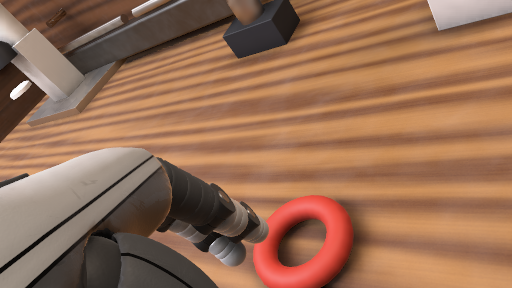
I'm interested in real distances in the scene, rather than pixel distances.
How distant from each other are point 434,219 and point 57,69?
1343mm

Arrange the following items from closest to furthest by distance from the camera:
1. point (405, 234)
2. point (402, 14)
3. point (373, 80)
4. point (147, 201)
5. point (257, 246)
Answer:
point (147, 201) → point (405, 234) → point (257, 246) → point (373, 80) → point (402, 14)

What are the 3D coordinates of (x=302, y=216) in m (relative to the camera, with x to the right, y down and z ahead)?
(0.050, 0.078, 0.444)

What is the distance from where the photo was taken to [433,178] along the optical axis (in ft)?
1.32

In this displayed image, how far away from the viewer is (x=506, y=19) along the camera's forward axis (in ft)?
1.65

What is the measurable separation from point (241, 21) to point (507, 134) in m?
0.55

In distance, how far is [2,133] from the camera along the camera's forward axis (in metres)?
2.43

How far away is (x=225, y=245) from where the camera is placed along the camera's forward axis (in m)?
0.20

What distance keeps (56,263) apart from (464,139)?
42.3 cm

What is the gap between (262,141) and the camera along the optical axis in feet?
2.01

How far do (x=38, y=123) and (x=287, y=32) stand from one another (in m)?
1.08

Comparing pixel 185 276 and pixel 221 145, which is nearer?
pixel 185 276

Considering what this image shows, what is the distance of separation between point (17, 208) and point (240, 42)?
0.80 metres

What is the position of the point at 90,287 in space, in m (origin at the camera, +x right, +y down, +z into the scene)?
(-0.030, 0.026, 0.076)

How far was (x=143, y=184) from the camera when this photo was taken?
0.368ft

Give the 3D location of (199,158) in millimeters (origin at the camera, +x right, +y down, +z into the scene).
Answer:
(-93, 24, 683)

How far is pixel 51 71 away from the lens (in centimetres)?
137.0

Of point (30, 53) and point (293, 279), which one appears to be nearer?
point (293, 279)

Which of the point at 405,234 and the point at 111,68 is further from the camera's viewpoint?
the point at 111,68

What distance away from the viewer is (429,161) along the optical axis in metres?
0.42

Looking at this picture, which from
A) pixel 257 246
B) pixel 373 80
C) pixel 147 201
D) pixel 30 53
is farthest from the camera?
pixel 30 53

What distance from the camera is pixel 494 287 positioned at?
0.31 meters

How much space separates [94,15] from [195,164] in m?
0.99
